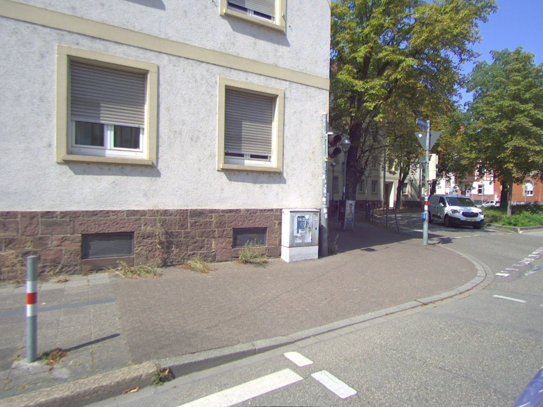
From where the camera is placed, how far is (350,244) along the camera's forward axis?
9693 millimetres

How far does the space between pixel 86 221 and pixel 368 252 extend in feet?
20.4

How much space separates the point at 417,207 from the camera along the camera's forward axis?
39.4m

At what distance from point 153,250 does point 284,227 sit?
9.04 ft

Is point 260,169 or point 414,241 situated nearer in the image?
point 260,169

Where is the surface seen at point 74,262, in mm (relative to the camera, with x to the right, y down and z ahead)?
(-3204, 920, 5609)

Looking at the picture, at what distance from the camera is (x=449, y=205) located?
18.4 metres

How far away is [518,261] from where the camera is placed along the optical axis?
27.6ft

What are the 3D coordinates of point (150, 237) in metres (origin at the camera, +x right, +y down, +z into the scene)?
(-2.17, 0.59, 6.17)

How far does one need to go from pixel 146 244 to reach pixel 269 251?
254 cm

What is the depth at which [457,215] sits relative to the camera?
17593 millimetres

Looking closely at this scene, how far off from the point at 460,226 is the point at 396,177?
28567mm

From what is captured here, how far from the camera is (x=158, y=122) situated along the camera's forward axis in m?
6.22

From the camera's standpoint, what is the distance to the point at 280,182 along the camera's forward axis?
24.7 ft

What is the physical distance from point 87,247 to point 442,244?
1062 cm

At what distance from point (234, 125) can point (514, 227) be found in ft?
54.4

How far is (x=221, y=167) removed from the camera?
269 inches

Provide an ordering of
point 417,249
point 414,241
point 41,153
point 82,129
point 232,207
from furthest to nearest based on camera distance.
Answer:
point 414,241
point 417,249
point 232,207
point 82,129
point 41,153

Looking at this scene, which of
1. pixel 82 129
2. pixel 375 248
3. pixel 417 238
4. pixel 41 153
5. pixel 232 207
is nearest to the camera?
pixel 41 153

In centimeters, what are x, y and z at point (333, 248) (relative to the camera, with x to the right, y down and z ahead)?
(155, 107, 837)

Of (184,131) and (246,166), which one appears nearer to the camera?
(184,131)

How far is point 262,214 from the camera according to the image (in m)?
7.25

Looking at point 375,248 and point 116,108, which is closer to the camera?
point 116,108
